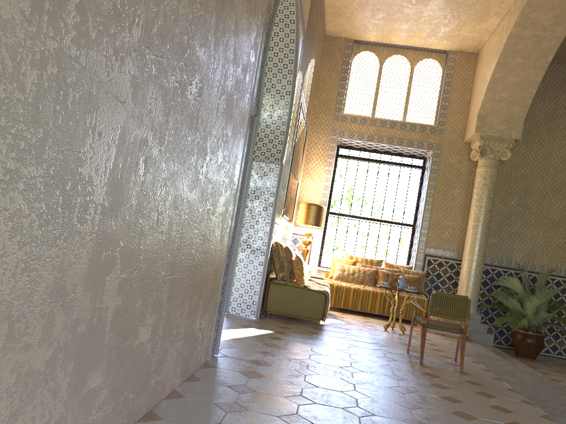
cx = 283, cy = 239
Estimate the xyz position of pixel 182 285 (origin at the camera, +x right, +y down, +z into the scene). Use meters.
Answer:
(-0.90, 0.41, 4.41)

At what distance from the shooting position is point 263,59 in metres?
6.32

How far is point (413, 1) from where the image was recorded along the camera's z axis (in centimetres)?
1207

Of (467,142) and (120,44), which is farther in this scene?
(467,142)

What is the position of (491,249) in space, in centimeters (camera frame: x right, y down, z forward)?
(601, 30, 1410)

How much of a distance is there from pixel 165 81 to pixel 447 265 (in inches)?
488

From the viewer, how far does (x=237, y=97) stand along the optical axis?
532 cm

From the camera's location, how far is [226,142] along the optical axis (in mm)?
5133

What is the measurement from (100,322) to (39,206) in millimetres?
1003

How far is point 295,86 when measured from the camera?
9.57 meters

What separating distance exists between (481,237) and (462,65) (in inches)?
203

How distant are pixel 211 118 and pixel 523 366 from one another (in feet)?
30.0

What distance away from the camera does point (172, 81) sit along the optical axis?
340 cm

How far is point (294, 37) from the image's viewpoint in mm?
9023

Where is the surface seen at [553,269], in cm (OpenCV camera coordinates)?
(693, 77, 1255)

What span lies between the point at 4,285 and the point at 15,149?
547 mm

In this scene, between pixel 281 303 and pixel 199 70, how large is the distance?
6.71 m

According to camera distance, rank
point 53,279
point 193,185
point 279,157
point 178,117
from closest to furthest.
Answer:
point 53,279, point 178,117, point 193,185, point 279,157

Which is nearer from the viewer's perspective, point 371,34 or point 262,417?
point 262,417

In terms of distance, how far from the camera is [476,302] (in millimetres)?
13286

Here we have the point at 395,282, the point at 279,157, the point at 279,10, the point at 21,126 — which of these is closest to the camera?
the point at 21,126

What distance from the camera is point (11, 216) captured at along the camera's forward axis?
1.96 m

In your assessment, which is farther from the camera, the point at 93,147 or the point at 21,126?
the point at 93,147
